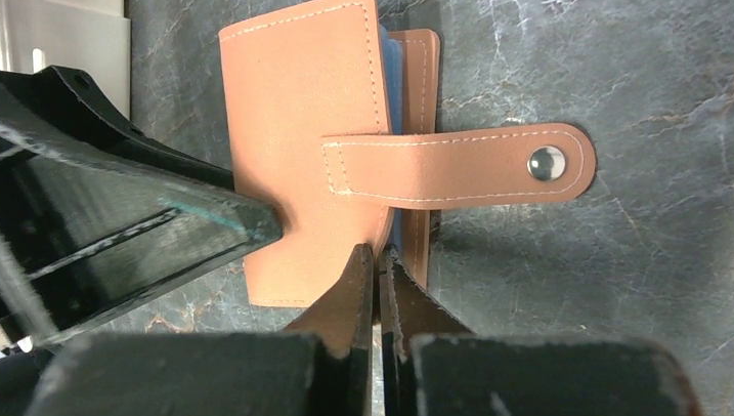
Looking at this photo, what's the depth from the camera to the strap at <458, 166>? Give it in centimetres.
Around 12.5 cm.
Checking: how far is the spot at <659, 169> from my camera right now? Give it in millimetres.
Around 106 mm.
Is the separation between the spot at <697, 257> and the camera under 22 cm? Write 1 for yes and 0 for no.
1
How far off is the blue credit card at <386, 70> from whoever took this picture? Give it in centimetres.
Around 13.6 cm.
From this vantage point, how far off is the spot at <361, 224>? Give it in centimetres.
Around 14.5 cm.
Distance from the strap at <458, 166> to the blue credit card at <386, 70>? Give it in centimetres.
Around 3.8 cm.
